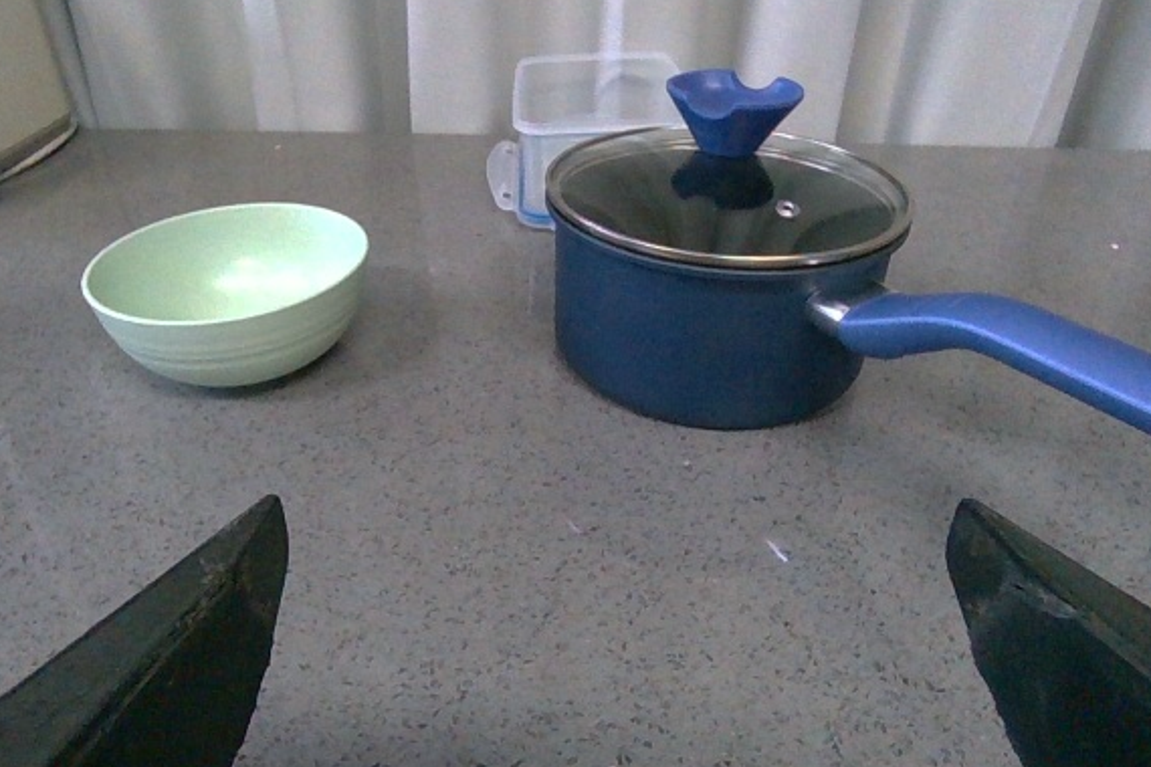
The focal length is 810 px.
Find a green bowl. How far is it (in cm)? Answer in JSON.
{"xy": [237, 293], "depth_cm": 44.6}
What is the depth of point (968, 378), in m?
0.393
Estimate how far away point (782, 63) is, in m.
0.678
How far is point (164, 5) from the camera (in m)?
0.708
